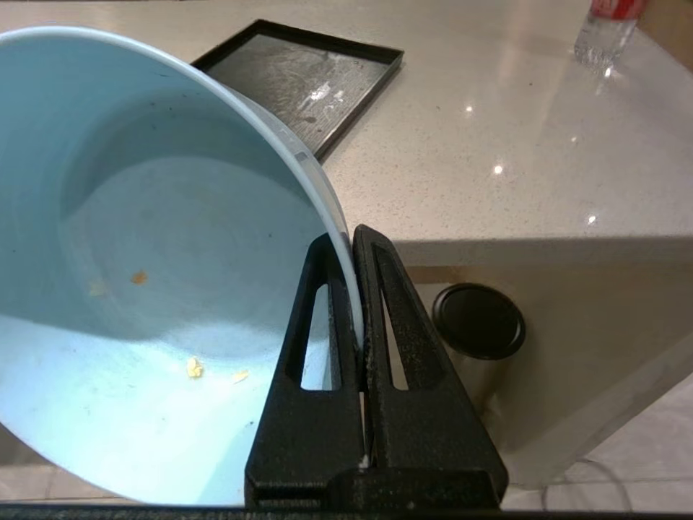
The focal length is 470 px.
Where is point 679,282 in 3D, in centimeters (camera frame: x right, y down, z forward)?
(46.7, 3.1, 68.4)

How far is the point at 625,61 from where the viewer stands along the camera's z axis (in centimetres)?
72.3

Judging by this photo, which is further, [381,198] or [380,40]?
[380,40]

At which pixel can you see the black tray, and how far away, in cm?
(304,73), 63.3 cm

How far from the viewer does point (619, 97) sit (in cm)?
65.0

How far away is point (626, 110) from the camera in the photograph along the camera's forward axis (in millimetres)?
627

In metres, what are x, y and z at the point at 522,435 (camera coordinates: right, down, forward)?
(0.412, 0.413, 1.121)

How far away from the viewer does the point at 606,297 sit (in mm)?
828

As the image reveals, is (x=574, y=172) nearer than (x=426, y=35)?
Yes

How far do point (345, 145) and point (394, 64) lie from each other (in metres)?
0.178

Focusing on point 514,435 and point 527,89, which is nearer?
point 527,89

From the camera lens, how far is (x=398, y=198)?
0.480m

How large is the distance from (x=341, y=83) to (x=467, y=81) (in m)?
0.176

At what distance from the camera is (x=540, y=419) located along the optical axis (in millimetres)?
1041

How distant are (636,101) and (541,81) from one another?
0.122m

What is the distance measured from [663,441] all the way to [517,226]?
1.097 metres

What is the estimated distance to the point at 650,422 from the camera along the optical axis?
1248mm

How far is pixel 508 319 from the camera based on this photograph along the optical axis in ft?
3.449
